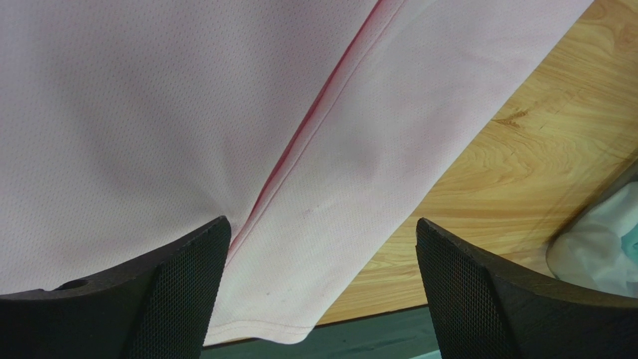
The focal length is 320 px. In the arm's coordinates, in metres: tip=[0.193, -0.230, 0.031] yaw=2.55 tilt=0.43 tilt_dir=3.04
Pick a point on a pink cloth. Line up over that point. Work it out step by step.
Pink cloth: at (176, 127)
Going straight down, the gripper lands at: (303, 190)
Offset right in the picture ≈ -0.050 m
Offset up in the picture ≈ 0.047 m
Picture right, in the arm's axes = (cos(yaw), sin(yaw)) = (cos(2.55), sin(2.55)) = (-0.830, 0.558)
Picture up, in the arm's axes = (-sin(yaw), cos(yaw)) = (-0.558, -0.830)
Move = offset right × picture right + offset up × picture up = -0.050 × (-0.830, 0.558) + 0.047 × (-0.558, -0.830) = (0.015, -0.067) m
Goal = tip + move = (0.193, -0.230) + (0.015, -0.067) = (0.208, -0.297) m
Distance to move = √(0.015² + (-0.067)²) = 0.069 m
Lined up already (within 0.02 m)? 0.069 ≥ 0.02, so no
